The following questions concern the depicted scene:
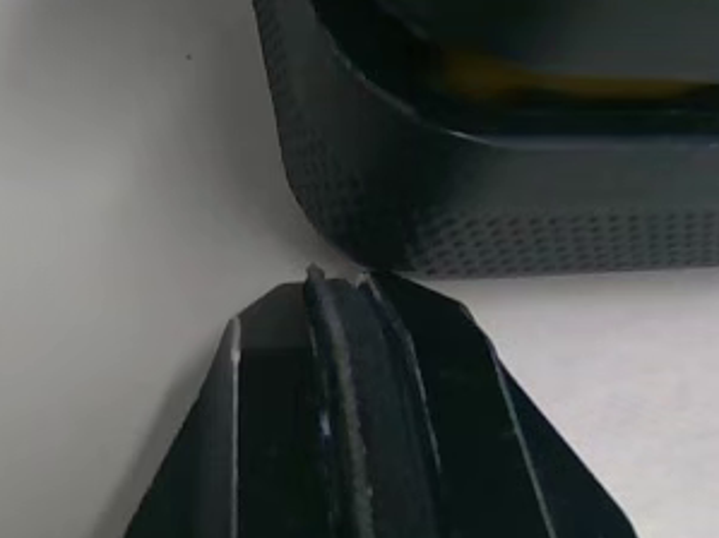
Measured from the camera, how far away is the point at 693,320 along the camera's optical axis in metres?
0.108

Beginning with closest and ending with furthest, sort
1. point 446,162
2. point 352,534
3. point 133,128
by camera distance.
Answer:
point 352,534 < point 446,162 < point 133,128

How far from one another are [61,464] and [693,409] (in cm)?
6.6

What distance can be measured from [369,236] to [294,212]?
0.016 metres

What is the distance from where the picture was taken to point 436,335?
74 mm

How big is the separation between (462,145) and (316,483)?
3.1 centimetres

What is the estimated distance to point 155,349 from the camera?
9.7cm

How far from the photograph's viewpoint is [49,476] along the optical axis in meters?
0.090

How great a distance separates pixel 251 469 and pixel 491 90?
36mm

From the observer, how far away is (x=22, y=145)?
0.337ft

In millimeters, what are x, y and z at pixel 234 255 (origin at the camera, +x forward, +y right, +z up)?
(102, -14, 1)

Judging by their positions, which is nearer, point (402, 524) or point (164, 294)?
point (402, 524)

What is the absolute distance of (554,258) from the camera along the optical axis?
9.4cm

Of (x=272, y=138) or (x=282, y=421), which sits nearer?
(x=282, y=421)

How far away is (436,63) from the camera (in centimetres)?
7.6

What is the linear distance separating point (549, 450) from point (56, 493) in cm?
4.8

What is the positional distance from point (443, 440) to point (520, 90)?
0.095ft

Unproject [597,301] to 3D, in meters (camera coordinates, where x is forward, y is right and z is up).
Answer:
(0.107, 0.026, -0.003)

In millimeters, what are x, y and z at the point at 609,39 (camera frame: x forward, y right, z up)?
(66, 17, 16)

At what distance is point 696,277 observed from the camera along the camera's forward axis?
110 millimetres

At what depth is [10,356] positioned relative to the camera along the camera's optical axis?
9.4 centimetres

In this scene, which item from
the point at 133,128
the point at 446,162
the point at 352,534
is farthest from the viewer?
the point at 133,128
